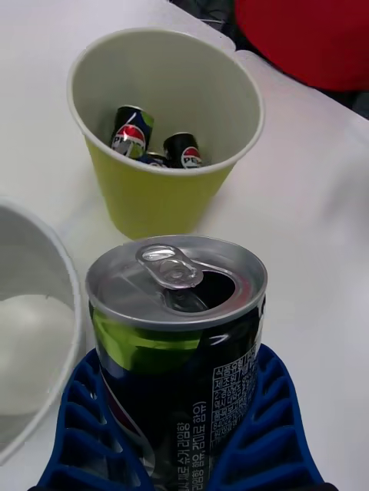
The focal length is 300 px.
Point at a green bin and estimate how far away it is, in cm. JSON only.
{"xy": [154, 199], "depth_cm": 33.3}
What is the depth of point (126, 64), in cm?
36.3
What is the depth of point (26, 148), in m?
0.515
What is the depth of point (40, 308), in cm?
42.2
